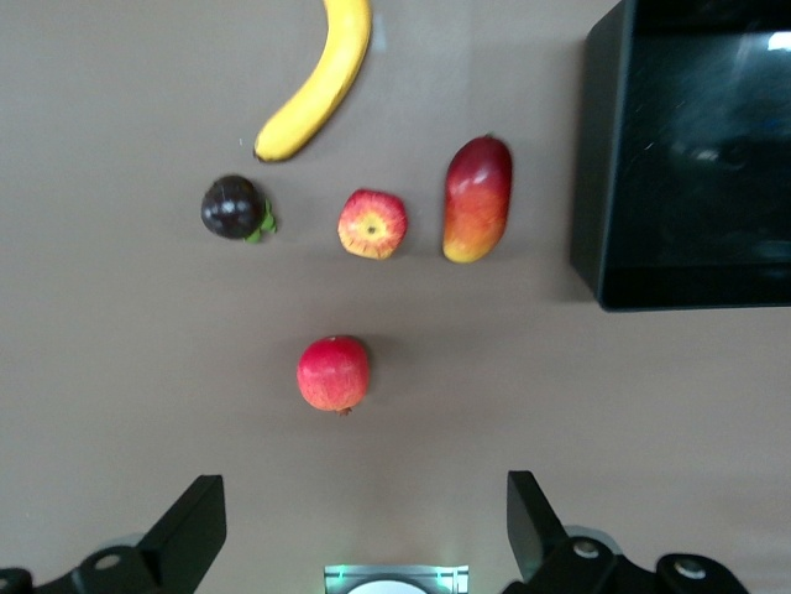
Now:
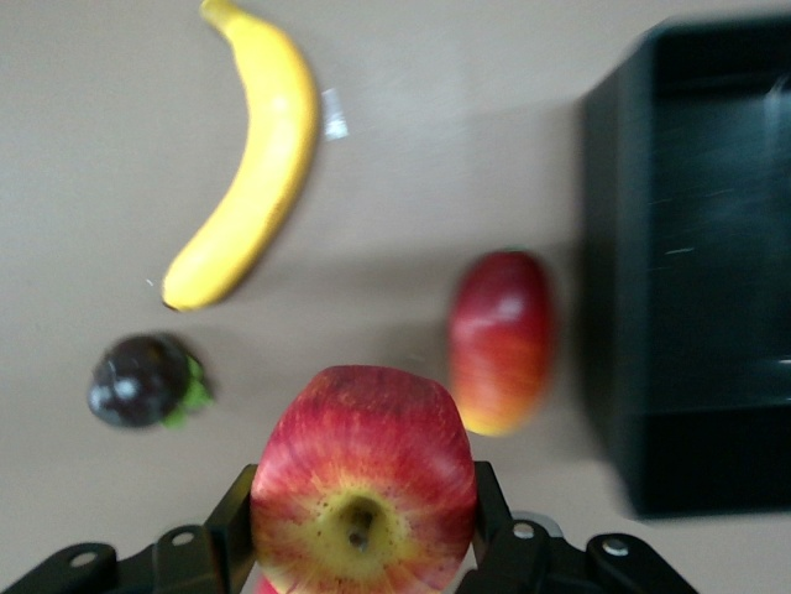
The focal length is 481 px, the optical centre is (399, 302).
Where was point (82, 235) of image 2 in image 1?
[197, 103]
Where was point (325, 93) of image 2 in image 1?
[376, 16]
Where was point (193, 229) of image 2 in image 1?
[276, 106]
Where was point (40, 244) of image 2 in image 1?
[167, 107]
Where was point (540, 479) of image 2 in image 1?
[495, 309]
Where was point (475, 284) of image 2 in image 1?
[464, 156]
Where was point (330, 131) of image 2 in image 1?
[375, 46]
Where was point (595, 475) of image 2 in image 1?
[533, 310]
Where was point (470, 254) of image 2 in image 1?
[463, 141]
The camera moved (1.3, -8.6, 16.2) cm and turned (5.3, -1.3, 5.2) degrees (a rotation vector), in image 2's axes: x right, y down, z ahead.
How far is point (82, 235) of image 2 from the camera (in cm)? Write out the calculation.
In image 1: (197, 103)
Lens distortion: small
Without the rotation = (197, 103) rotated by (-5.3, 1.3, -5.2) degrees = (201, 172)
Disparity in x = 201 - 82 = 119 px
Pixels from centre = 201 - 399 = -198 px
Depth = (focal length · move right - pixels from centre · move ahead) / disparity = (481 · 1.3 - (-198) · 16.2) / 119 = (625.3 - (-3207.6)) / 119 = 3832.9 / 119 = 32.2 cm
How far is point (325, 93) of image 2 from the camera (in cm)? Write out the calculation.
In image 1: (376, 16)
Lens distortion: small
Without the rotation = (376, 16) rotated by (-5.3, 1.3, -5.2) degrees = (365, 76)
Disparity in x = 365 - 325 = 40 px
Pixels from centre = 365 - 399 = -34 px
Depth = (focal length · move right - pixels from centre · move ahead) / disparity = (481 · 1.3 - (-34) · 16.2) / 40 = (625.3 - (-550.8)) / 40 = 1176.1 / 40 = 29.4 cm
